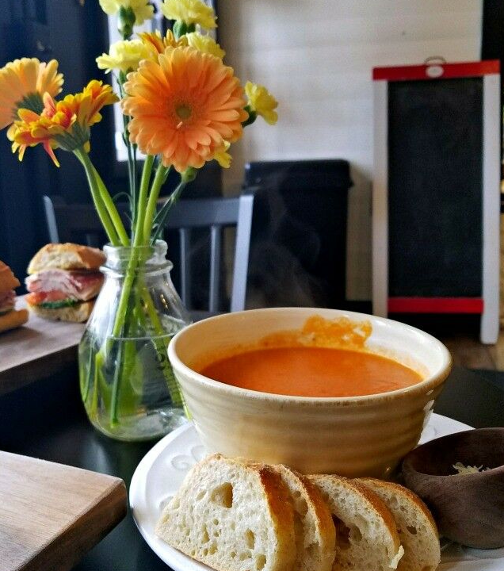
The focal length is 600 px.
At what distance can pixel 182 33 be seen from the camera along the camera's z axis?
2.25ft

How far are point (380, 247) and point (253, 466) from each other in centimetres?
278

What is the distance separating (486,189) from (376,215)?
1.81 feet

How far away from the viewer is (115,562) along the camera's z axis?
0.50 m

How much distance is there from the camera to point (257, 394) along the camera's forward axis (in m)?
0.48

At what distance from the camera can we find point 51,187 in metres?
1.93

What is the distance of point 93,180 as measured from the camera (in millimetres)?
672

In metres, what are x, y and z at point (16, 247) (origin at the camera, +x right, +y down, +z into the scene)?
(-0.72, -0.12, 1.81)

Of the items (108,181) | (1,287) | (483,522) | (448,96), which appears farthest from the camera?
(448,96)

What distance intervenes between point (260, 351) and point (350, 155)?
299cm

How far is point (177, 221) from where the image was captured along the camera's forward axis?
4.96 feet

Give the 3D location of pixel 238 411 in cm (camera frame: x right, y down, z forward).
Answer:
(-1, 10, 49)

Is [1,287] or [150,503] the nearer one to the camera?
[150,503]

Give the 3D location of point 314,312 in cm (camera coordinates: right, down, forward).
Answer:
(7, 3, 71)

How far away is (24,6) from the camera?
175 centimetres

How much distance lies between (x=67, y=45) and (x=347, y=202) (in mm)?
1715

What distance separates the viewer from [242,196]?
4.79 ft

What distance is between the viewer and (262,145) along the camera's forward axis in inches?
141

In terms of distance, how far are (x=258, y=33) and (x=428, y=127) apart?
1.15 meters

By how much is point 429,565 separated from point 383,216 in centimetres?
280

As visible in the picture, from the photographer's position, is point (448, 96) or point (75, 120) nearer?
point (75, 120)

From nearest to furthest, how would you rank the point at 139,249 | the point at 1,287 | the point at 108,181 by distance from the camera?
the point at 139,249
the point at 1,287
the point at 108,181
